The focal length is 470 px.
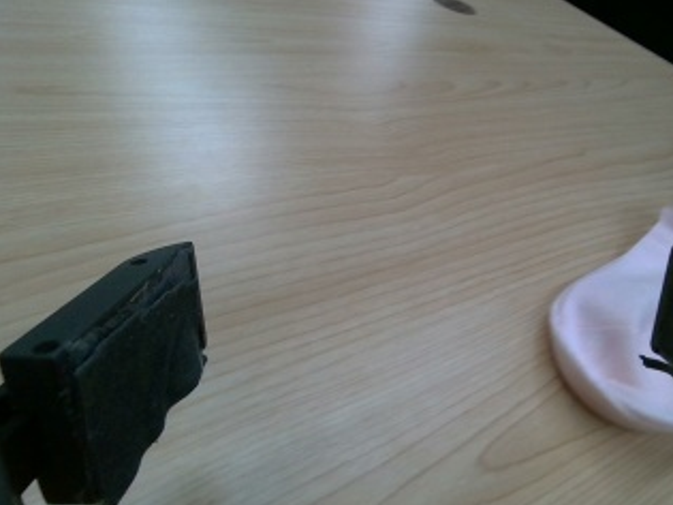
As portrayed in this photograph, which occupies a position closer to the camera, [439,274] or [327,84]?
[439,274]

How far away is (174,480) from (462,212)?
0.164 m

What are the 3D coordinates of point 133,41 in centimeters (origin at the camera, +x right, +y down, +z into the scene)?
(-11.4, -11.9, 27.3)

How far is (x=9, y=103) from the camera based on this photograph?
0.695 ft

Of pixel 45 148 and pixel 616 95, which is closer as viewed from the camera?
pixel 45 148

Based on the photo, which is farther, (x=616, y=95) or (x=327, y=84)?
(x=616, y=95)

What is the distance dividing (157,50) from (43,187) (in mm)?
129

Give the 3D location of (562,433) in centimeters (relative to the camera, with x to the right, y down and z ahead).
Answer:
(7.6, 6.1, 14.8)

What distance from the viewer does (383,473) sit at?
13.0cm

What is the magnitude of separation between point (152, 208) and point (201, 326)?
108 millimetres

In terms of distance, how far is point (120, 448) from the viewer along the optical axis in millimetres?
68

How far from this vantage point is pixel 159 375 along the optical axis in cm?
7.8

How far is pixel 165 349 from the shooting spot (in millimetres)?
80

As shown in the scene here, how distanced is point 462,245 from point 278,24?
0.750 feet

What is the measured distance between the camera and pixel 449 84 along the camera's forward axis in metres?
0.329

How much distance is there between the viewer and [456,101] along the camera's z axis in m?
0.312

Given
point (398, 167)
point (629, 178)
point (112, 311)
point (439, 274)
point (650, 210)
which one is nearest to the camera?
point (112, 311)

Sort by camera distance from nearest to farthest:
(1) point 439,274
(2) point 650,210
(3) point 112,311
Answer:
(3) point 112,311 → (1) point 439,274 → (2) point 650,210

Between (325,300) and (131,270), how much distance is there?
0.315 feet

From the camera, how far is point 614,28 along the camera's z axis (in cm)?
62.9

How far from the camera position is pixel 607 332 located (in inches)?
6.74

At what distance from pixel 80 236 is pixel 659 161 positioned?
361 millimetres

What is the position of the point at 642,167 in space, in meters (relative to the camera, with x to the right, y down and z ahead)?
(0.212, -0.059, 0.302)
